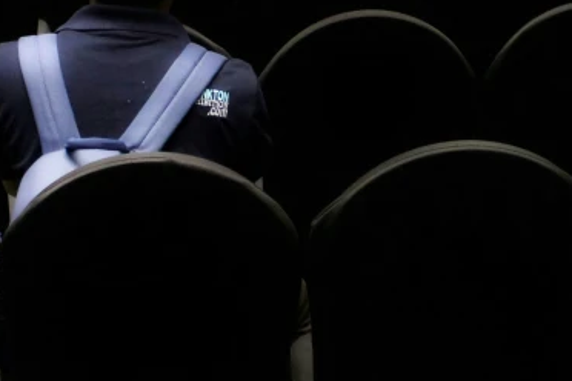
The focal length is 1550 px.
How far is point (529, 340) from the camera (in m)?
2.05
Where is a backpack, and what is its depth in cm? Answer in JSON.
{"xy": [96, 149], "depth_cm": 222.6}
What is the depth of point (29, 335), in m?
2.05
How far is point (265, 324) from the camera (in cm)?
205.6
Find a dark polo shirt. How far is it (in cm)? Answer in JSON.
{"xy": [119, 91], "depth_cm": 232.5}
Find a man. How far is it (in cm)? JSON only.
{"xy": [129, 57], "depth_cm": 236.5}
